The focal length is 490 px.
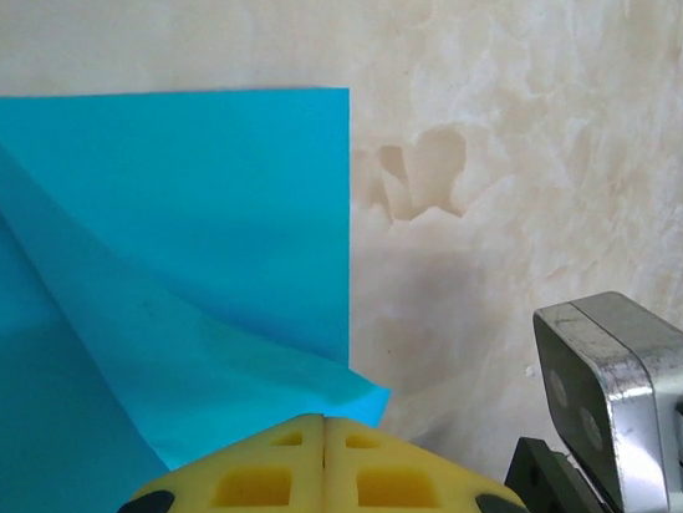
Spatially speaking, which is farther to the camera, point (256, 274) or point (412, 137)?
point (412, 137)

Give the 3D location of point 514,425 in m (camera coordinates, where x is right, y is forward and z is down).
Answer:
(0.081, 0.230, 0.079)

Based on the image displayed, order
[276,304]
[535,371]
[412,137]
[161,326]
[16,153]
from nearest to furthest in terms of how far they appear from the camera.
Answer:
[16,153] < [161,326] < [276,304] < [412,137] < [535,371]

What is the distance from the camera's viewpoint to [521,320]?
21.0 centimetres

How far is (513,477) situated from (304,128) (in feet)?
0.460

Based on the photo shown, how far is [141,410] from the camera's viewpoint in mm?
96

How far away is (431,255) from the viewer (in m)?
0.154

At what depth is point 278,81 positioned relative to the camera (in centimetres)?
10.2

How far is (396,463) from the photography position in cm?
7.2

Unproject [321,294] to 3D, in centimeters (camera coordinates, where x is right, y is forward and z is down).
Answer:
(-0.5, 12.3, 1.0)

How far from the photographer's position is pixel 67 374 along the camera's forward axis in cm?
8.5

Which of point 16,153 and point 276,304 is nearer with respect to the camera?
point 16,153

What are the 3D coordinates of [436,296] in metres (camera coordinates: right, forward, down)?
(0.031, 0.160, 0.013)

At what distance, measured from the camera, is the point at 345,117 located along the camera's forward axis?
0.117 meters

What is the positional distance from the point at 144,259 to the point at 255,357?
3.6 cm

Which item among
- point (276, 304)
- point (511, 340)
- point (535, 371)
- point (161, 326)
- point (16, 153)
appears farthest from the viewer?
point (535, 371)

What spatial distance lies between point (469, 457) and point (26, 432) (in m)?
0.172

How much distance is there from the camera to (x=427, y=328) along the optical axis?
16.1 cm

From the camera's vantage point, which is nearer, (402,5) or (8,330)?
(8,330)

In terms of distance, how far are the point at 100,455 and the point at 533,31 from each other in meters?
0.176

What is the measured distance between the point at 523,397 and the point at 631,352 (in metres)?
0.135

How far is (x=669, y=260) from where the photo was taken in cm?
36.4
